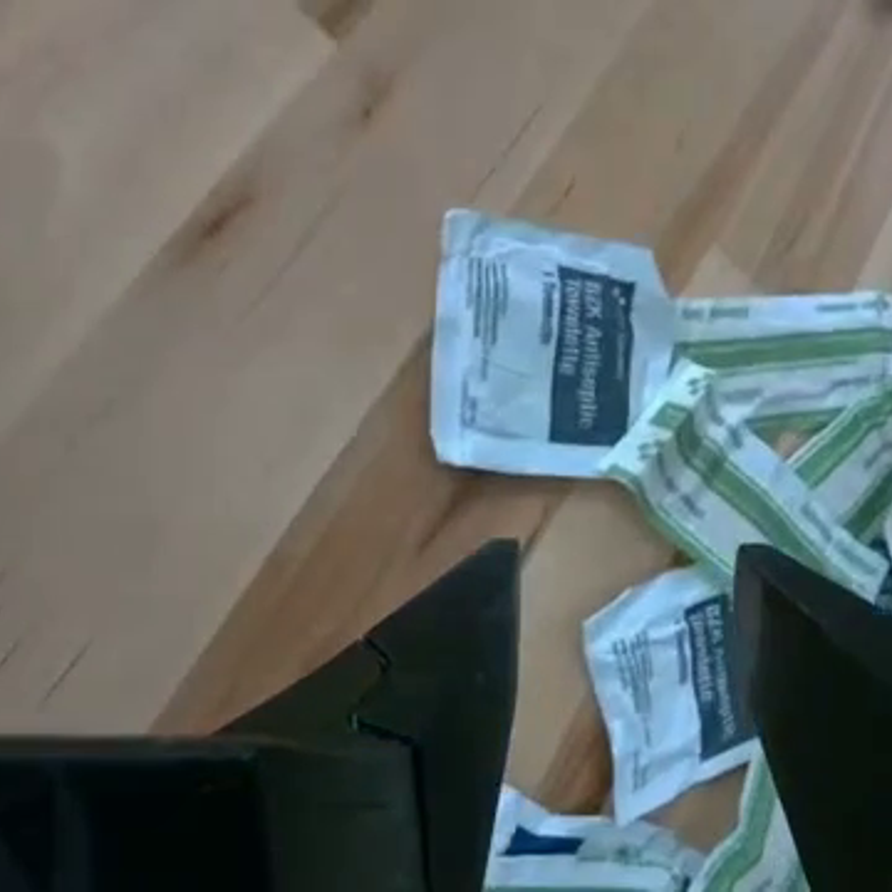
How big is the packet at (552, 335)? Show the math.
Real span ≈ 5.2 cm
Opposite edges: (542, 475), (560, 233)
Span in pixels = √((560 − 542)² + (475 − 233)²) = 243 px
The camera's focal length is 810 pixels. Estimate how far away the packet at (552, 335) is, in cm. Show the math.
Distance = focal length × real span / span in pixels = 810 × 5.2 / 243 = 17.3 cm
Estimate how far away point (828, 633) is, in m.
0.078
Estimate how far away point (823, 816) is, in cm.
7.9
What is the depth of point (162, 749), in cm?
3.5
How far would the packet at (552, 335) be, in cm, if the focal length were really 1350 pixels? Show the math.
Distance = focal length × real span / span in pixels = 1350 × 5.2 / 243 = 28.9 cm
